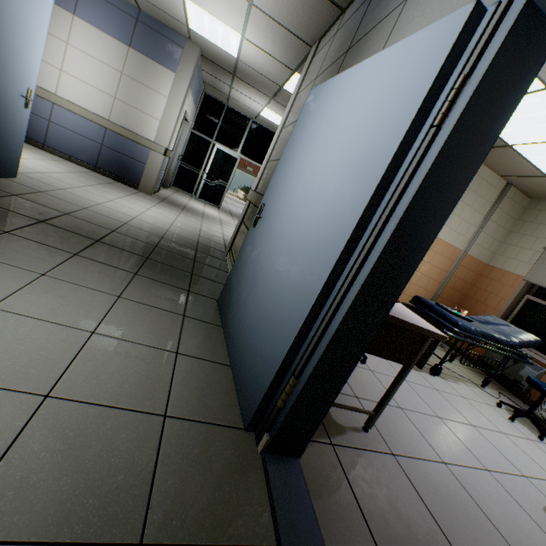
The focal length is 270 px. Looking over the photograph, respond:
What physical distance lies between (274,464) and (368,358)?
216cm

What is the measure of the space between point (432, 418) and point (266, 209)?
2432 millimetres

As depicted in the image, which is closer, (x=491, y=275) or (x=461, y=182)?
(x=461, y=182)

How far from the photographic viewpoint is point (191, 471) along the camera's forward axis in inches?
45.2

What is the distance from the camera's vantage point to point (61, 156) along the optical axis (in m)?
5.87

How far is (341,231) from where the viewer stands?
1.22 metres

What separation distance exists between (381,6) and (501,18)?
1597 millimetres

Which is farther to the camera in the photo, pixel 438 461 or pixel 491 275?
pixel 491 275

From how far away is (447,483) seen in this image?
1793 mm

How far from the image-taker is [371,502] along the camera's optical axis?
55.2 inches

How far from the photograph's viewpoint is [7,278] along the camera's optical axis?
1.72 meters

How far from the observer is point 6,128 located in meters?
2.96

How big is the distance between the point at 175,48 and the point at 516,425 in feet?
27.9

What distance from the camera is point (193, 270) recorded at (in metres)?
3.25

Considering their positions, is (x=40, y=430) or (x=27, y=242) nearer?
(x=40, y=430)

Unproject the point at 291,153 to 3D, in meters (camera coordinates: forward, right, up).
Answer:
(2.14, 0.14, 0.94)

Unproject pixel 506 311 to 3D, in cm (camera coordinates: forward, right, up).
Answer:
(509, 435, -72)

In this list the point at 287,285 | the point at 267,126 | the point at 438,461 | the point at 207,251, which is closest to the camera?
the point at 287,285

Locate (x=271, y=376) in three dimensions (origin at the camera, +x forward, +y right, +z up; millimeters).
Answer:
(1351, -6, -513)

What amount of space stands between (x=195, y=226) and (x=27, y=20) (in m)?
3.36

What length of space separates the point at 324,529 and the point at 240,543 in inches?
15.9

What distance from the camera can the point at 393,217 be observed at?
109 cm

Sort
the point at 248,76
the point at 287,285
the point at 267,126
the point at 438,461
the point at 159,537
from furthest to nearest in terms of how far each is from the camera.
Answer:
the point at 267,126, the point at 248,76, the point at 438,461, the point at 287,285, the point at 159,537
